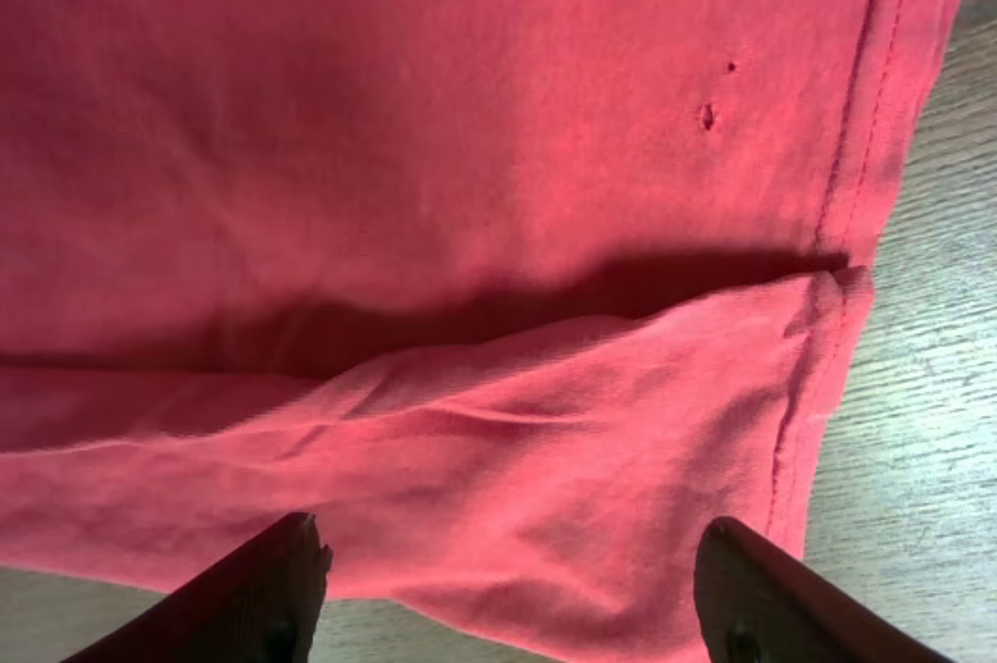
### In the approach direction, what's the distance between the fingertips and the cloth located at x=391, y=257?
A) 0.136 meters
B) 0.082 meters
B

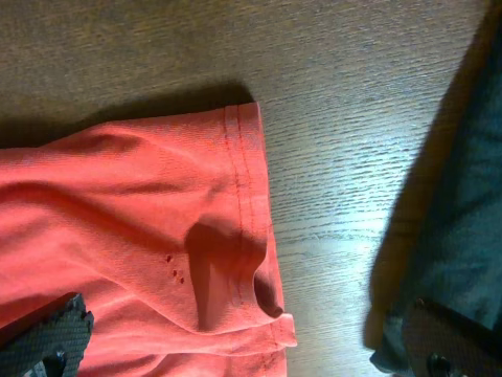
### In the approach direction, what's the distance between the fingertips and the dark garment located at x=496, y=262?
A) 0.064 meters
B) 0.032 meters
A

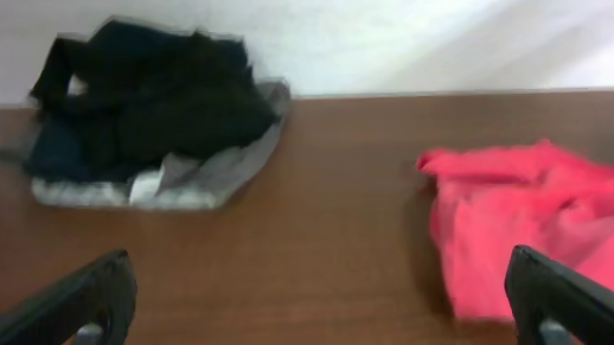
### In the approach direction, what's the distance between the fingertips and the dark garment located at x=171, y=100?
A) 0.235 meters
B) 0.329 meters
B

